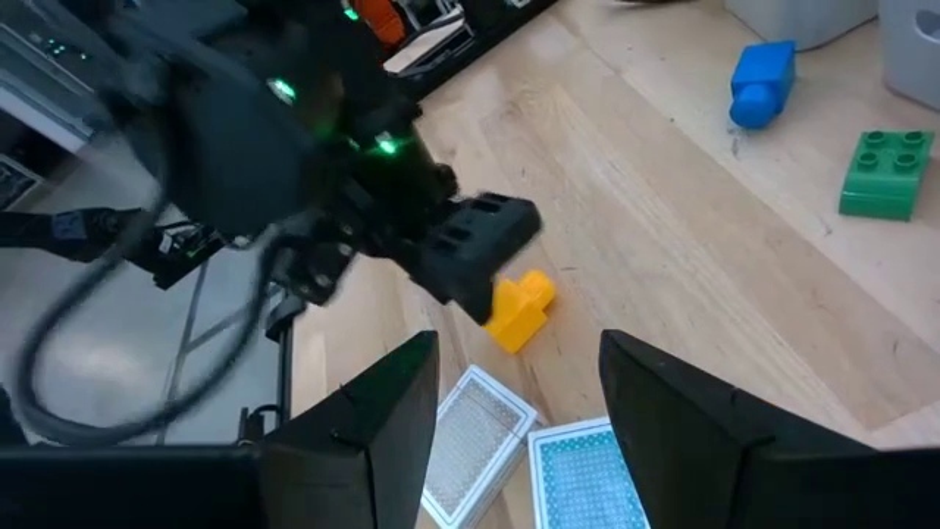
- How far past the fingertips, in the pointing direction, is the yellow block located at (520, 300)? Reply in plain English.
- Something like 20.6 centimeters.
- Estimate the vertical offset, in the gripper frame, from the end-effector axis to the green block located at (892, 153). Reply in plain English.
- You'd move 2.3 centimeters up.
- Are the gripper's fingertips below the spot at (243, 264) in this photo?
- Yes.
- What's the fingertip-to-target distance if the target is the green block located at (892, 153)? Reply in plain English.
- 28.5 centimeters, roughly.
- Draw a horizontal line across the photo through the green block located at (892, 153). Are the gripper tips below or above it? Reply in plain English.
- The gripper tips appear below the green block located at (892, 153) in the photo.
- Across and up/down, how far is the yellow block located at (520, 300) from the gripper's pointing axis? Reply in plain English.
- Go 2.3 centimeters right and 8.2 centimeters down.
